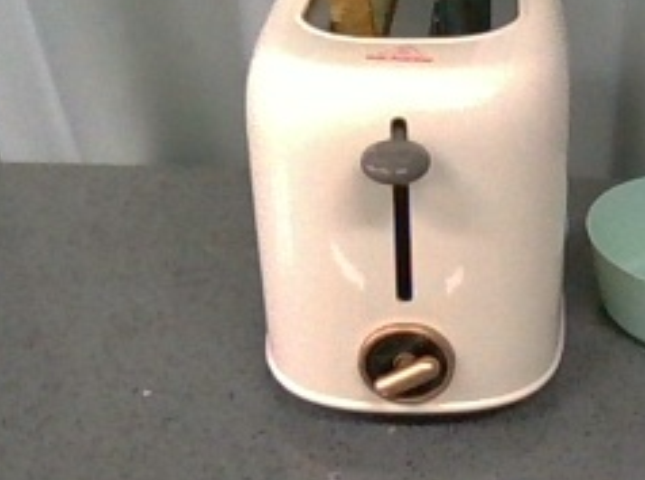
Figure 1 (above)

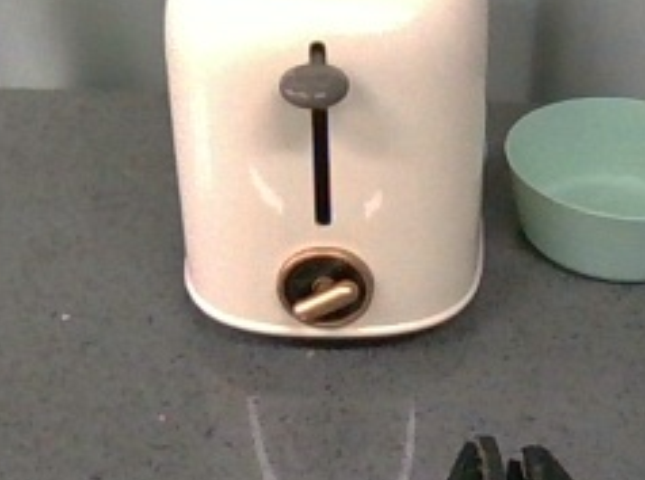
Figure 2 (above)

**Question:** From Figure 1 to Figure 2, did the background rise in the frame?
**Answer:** yes

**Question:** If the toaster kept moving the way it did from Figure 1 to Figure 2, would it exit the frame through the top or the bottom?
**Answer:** the top

